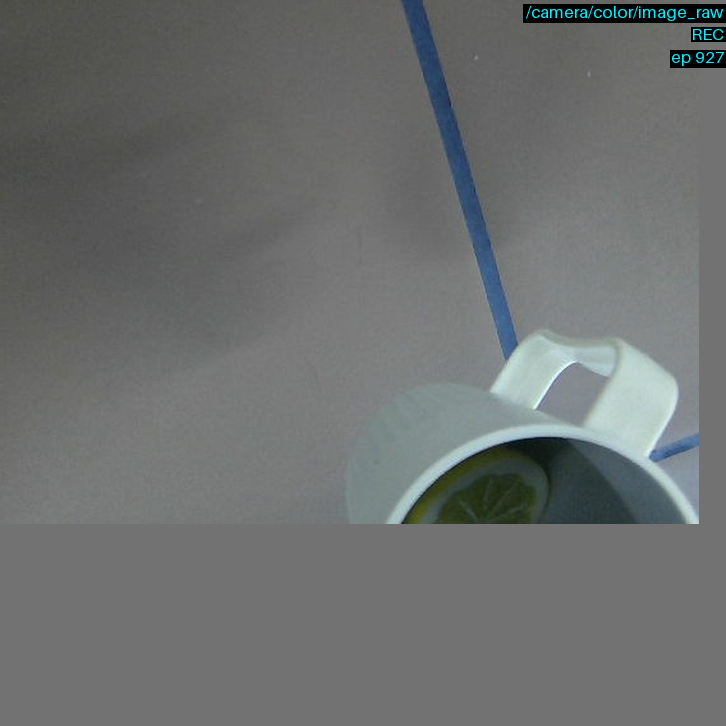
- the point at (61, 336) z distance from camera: 32.3 centimeters
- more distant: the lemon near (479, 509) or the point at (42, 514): the point at (42, 514)
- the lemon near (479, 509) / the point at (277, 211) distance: 18.0 centimeters
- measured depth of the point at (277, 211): 31.8 centimeters
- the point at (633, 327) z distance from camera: 36.4 centimeters
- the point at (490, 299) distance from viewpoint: 34.8 centimeters
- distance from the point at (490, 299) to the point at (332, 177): 11.7 centimeters
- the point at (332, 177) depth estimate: 31.5 centimeters
